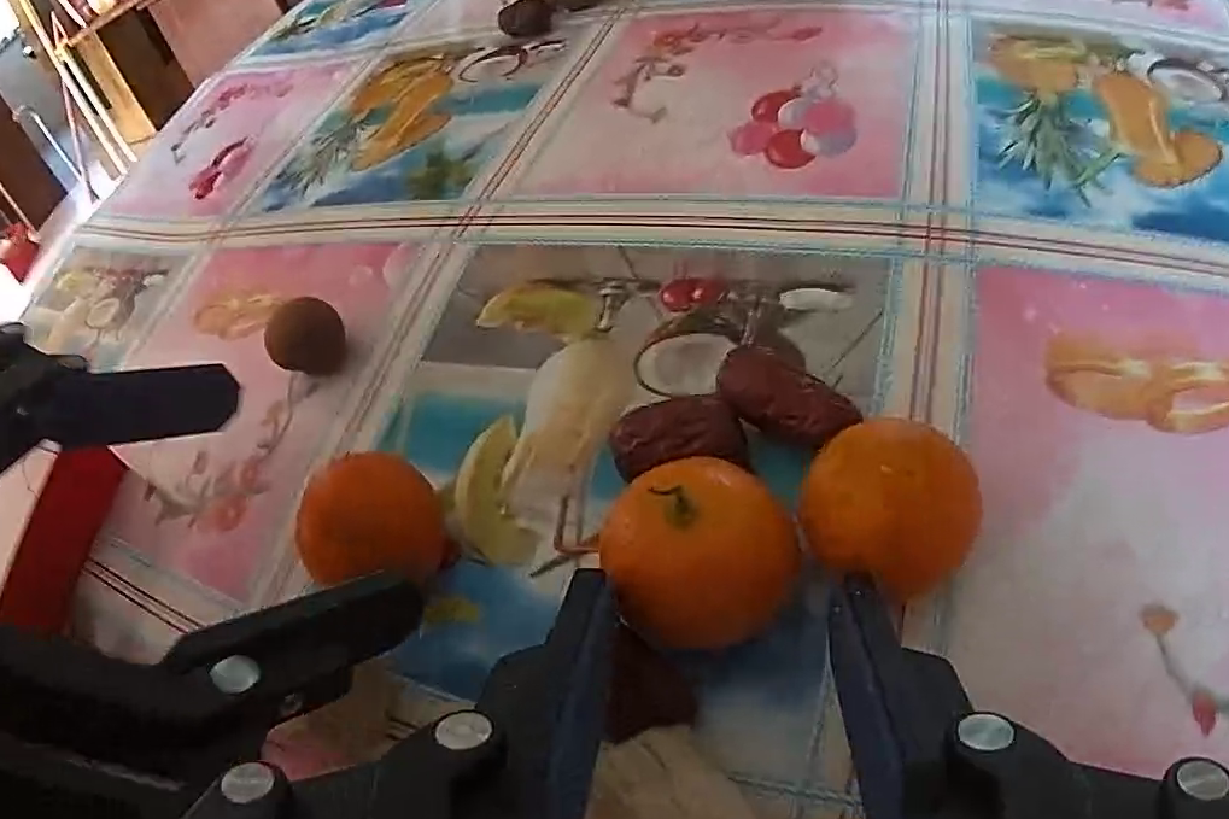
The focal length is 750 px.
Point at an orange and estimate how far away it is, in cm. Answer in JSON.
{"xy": [893, 499], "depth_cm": 12.2}
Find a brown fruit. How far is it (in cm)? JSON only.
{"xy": [303, 331], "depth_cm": 19.0}
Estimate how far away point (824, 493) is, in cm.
12.7
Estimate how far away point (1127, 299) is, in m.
0.166
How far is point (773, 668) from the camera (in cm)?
13.2
